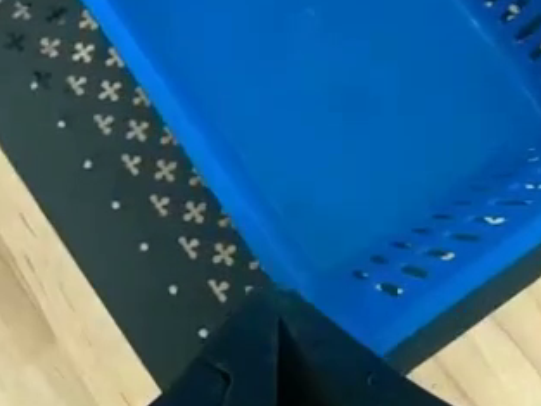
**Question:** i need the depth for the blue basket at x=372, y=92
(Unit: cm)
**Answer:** Looks like 17.2 cm.

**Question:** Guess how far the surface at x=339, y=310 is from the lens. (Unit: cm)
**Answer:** Somewhere near 13.0 cm.

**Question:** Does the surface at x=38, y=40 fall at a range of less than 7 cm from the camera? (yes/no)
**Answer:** No

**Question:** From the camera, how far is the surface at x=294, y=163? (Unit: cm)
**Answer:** Looks like 16.8 cm.

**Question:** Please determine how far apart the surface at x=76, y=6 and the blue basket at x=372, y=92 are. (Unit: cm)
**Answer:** roughly 9.9 cm

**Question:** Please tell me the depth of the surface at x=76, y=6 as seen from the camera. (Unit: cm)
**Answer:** Close to 18.0 cm.

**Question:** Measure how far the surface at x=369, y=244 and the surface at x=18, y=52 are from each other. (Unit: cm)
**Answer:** Roughly 12.7 cm in a straight line.

